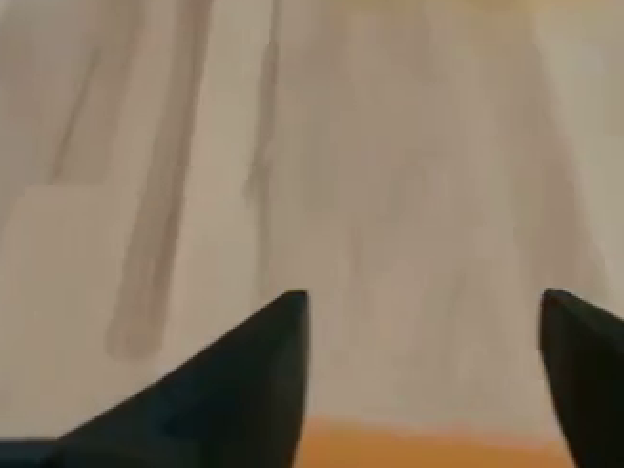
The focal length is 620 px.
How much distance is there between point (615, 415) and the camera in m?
0.078

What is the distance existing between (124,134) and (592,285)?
285 mm

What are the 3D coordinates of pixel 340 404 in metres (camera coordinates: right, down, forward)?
(0.014, 0.080, 0.295)

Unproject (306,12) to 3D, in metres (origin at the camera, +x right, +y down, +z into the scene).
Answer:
(-0.004, -0.160, 0.441)

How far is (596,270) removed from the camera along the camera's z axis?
13.17 inches

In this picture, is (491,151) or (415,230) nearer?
(415,230)

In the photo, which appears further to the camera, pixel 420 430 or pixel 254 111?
pixel 254 111

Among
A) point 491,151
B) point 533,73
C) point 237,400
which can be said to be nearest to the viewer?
point 237,400

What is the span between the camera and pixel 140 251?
336 mm

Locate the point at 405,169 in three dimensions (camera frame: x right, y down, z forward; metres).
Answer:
(0.057, -0.039, 0.369)

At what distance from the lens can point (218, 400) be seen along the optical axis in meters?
0.068

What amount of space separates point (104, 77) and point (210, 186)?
0.113 meters

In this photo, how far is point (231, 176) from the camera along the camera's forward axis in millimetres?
363

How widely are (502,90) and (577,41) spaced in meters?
0.086

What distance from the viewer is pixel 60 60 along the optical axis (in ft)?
1.342

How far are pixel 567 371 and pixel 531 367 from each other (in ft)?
0.753

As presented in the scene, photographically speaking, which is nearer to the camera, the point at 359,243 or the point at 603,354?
the point at 603,354

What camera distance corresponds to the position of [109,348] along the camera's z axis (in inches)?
12.14

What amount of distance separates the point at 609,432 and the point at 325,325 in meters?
0.240

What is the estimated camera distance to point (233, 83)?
402mm

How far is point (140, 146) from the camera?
373 mm

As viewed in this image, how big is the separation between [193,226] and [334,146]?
3.86 inches

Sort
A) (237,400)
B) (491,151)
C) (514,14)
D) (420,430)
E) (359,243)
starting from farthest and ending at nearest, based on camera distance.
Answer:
(514,14)
(491,151)
(359,243)
(420,430)
(237,400)
